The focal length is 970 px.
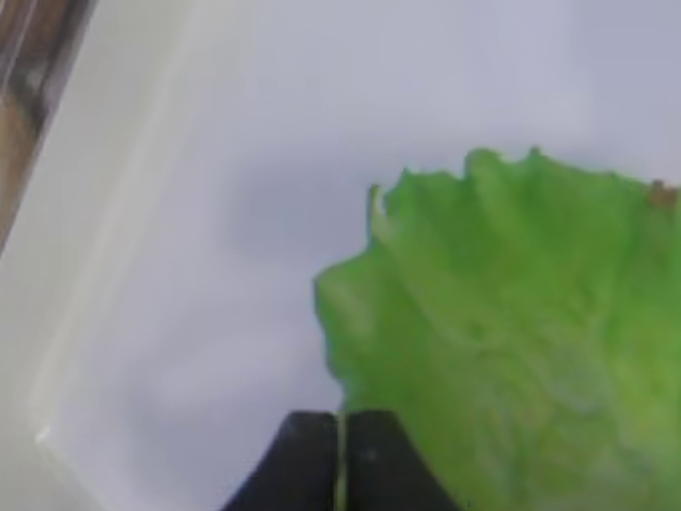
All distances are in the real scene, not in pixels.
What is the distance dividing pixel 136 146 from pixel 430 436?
0.522 ft

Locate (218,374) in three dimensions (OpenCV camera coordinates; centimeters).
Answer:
(-3.3, 3.3, 26.6)

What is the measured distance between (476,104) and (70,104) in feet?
0.377

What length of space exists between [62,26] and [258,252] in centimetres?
8.3

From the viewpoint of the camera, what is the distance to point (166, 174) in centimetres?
28.0

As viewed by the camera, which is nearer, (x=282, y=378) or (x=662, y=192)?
(x=662, y=192)

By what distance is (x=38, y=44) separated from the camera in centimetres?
26.8

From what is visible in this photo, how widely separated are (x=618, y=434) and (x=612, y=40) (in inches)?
3.30

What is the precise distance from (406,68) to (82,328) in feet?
0.431

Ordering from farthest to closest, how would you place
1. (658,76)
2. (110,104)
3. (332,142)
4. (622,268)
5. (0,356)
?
(0,356) > (110,104) > (332,142) > (658,76) > (622,268)

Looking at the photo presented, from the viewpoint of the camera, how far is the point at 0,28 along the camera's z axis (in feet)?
0.849

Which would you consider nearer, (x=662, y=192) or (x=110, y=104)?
(x=662, y=192)

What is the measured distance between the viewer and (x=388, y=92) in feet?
0.782

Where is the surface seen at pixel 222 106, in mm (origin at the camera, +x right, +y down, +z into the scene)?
(-32, -41, 268)

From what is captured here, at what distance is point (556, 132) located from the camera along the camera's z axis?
0.702 feet

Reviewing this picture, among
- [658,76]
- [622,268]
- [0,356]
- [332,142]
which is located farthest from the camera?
[0,356]

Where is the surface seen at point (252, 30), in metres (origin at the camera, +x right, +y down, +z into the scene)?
(-0.023, -0.060, 0.263)

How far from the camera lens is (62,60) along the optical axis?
0.898ft

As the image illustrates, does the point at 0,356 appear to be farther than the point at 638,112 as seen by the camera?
Yes

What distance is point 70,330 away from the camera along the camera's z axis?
0.984 feet

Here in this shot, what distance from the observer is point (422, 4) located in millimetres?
234

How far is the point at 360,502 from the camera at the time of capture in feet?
0.309
